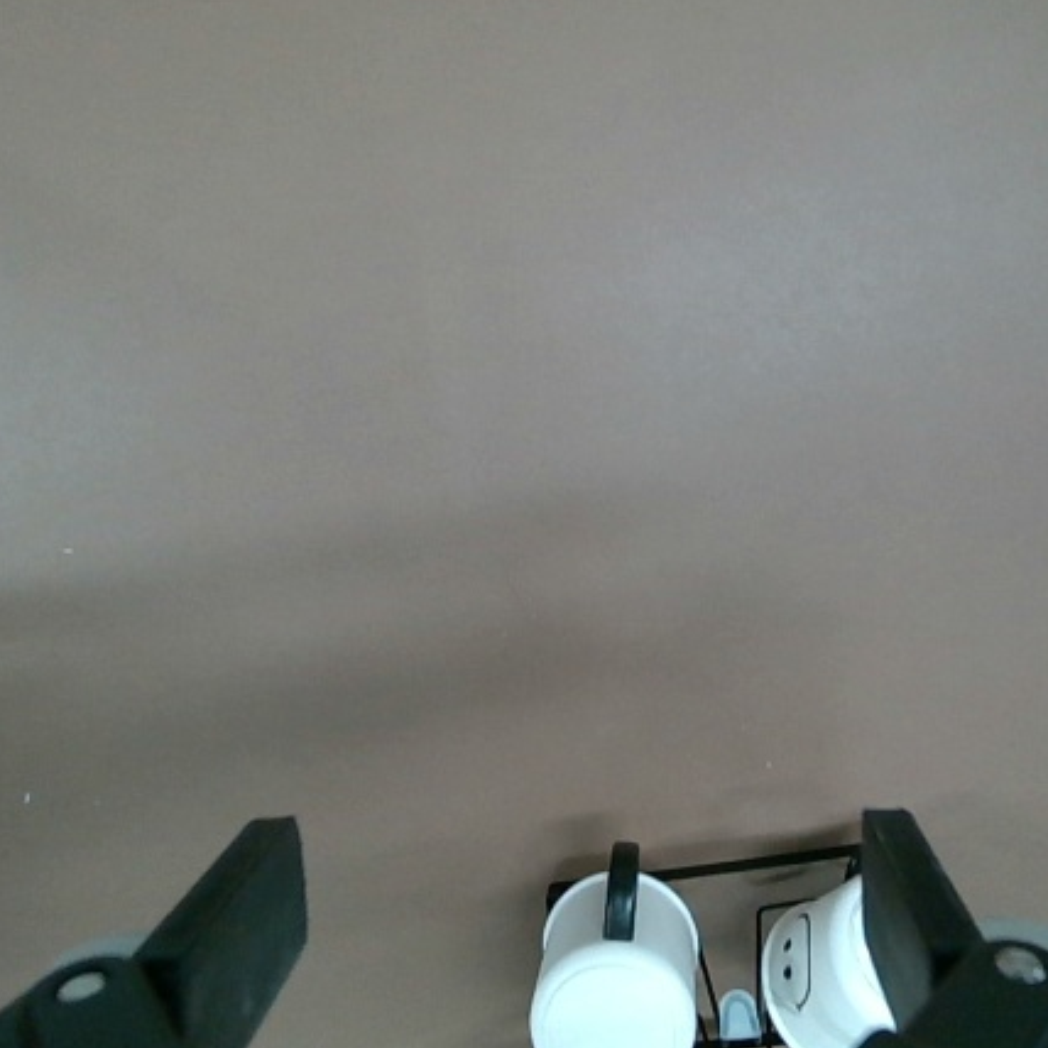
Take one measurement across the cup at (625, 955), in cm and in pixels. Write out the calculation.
Real size ≈ 8.5 cm
Opposite edges: (544, 953), (695, 958)
Size in pixels = √((695 − 544)² + (958 − 953)²) = 151 px
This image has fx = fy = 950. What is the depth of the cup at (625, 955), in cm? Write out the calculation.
Distance from the camera = focal length × real size / size in pixels = 950 × 8.5 / 151 = 53.5 cm
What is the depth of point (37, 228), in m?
0.591
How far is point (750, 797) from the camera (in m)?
0.631
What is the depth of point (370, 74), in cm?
58.0
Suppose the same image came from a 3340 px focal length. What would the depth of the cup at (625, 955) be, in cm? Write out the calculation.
Distance from the camera = focal length × real size / size in pixels = 3340 × 8.5 / 151 = 188.0 cm
